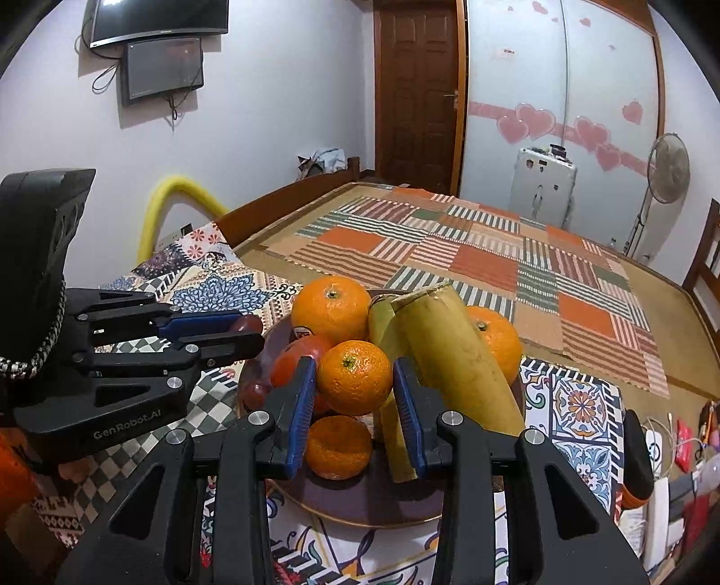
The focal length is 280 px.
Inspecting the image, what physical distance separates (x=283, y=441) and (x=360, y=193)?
1.192 m

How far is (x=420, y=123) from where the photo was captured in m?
2.149

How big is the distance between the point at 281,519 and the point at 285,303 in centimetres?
20.5

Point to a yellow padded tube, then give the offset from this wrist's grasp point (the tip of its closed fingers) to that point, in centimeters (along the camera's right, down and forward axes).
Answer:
(177, 184), offset (-80.2, -56.3, 89.1)

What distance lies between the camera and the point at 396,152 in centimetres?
244.1

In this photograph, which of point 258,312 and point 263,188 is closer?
point 258,312

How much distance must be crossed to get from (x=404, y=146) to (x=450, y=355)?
8.993 ft

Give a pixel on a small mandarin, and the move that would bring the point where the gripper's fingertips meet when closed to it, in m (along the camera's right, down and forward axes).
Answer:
(354, 377), offset (0.000, -0.006, -0.023)

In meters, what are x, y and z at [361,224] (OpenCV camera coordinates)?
(0.030, -0.239, 0.879)

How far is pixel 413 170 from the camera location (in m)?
2.466

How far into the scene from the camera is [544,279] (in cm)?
63.0

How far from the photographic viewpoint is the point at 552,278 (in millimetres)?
636

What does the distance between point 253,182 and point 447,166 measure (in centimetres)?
174.2

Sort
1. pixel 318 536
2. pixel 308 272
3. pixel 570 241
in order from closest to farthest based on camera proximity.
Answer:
pixel 318 536 < pixel 308 272 < pixel 570 241

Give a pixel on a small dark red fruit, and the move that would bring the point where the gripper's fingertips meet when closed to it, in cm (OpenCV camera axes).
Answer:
(246, 323), offset (-6.7, -2.1, 3.6)

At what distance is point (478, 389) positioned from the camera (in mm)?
106

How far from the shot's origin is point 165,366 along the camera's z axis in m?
0.101

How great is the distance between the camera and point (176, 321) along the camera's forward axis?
0.460 feet

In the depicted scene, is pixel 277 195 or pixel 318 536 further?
pixel 277 195

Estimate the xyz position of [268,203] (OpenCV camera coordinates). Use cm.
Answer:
(-27.3, -31.3, 84.8)
